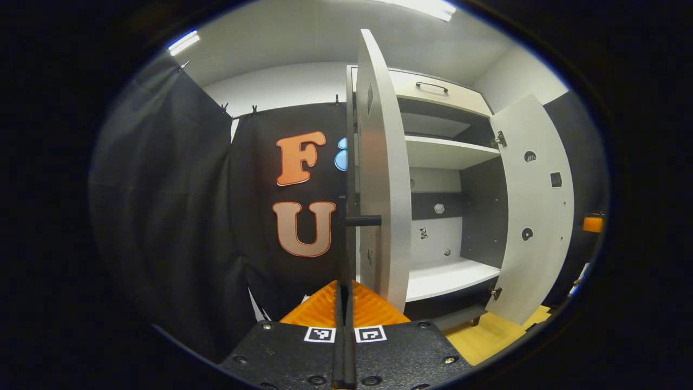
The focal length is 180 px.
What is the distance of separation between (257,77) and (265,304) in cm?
167.7

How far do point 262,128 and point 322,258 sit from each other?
674mm

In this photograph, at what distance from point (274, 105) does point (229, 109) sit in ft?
1.251

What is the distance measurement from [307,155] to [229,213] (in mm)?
451

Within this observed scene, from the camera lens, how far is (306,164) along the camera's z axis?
64.0 cm

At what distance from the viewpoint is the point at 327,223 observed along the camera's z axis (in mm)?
630

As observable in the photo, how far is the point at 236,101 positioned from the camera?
31.80 inches

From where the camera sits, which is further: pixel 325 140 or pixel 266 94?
pixel 266 94

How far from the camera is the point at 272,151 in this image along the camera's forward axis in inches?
25.31

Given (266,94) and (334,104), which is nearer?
(334,104)

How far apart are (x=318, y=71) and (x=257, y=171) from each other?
825mm

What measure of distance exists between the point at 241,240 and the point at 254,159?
405mm

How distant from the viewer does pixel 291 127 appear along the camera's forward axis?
642 mm

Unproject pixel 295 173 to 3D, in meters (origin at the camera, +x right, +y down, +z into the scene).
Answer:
(-0.191, -0.108, 0.643)

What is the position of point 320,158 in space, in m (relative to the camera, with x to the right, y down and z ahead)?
(-0.093, -0.166, 0.635)

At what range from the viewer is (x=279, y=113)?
0.640 metres

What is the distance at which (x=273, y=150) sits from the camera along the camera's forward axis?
64.2cm

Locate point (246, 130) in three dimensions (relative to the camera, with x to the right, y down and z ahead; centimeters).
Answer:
(-44.9, -34.8, 63.8)

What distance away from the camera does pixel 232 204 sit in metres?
0.643

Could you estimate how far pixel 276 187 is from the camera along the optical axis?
64.1 cm
